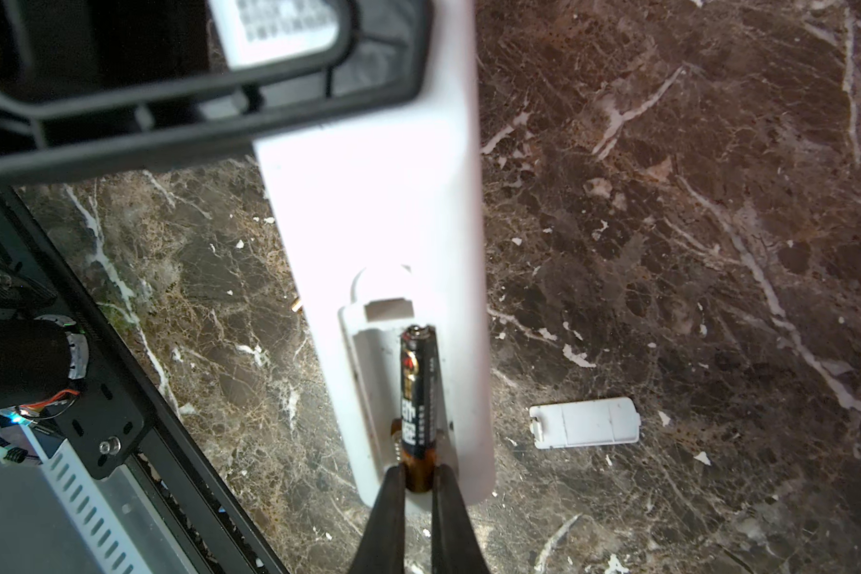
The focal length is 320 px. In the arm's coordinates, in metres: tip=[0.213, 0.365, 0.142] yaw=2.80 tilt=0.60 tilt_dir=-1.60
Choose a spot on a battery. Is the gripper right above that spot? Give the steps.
Battery: at (417, 339)
Spot straight below the gripper: (451, 398)
Offset right in the picture: about 0.005 m (measured in the arm's xy plane; from this camera angle, the point appears left of the landing spot)
Offset up in the picture: about 0.039 m
Picture right, in the arm's axes = (cos(yaw), sin(yaw)) = (cos(2.80), sin(2.80)) = (-0.942, 0.335)
Picture up, in the arm's axes = (-sin(yaw), cos(yaw)) = (-0.335, -0.942)
Move = offset right * picture right + offset up * picture up = 0.005 * (-0.942, 0.335) + 0.039 * (-0.335, -0.942) = (-0.018, -0.035) m
Target = tip + move = (0.213, 0.365) + (-0.018, -0.035) = (0.195, 0.330) m
Distance to move = sqrt((-0.018)^2 + (-0.035)^2) = 0.039 m
Lined up (within 0.02 m)? 0.039 >= 0.02, so no
